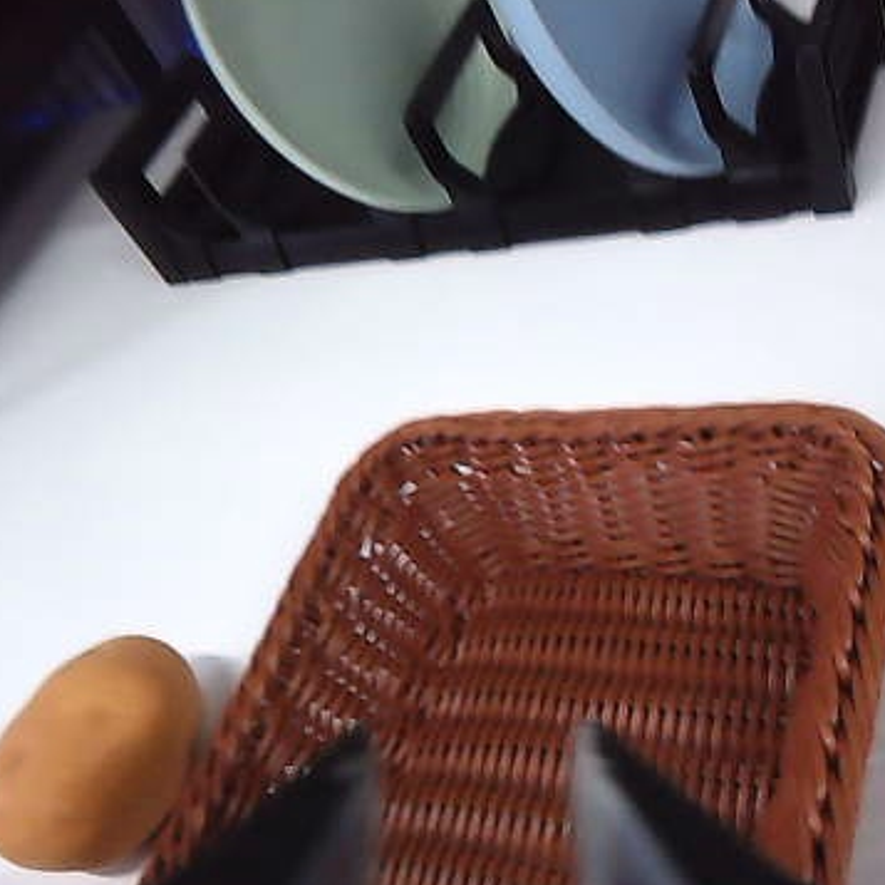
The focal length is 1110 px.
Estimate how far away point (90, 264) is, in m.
0.755
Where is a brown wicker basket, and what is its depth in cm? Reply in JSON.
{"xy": [675, 576], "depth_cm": 40.1}
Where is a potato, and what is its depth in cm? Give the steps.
Position in the image: (92, 757)
Opposite edges: (53, 867), (130, 637)
Span in pixels = √((130 - 53)² + (867 - 637)²) = 243 px
Physical span ≈ 8.8 cm
Depth = focal length × physical span / span in pixels = 1110 × 8.8 / 243 = 40.2 cm
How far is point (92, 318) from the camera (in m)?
0.703
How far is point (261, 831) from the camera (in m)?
0.100
